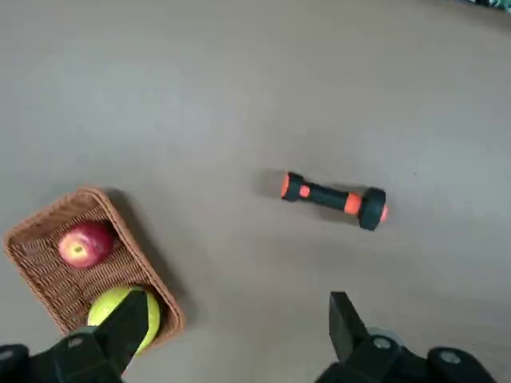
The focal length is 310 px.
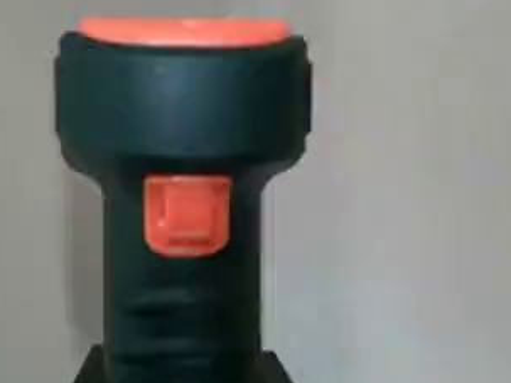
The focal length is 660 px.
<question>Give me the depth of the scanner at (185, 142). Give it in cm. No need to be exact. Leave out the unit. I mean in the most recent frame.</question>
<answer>11</answer>
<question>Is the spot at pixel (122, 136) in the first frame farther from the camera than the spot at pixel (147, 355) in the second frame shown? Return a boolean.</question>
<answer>True</answer>
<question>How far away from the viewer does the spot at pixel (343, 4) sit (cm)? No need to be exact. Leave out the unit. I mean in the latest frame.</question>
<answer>23</answer>
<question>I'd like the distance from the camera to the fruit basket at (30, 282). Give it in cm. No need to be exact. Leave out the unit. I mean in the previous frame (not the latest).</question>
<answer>52</answer>
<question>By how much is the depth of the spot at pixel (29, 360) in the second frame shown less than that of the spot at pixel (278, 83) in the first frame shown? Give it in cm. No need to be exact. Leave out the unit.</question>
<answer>27</answer>
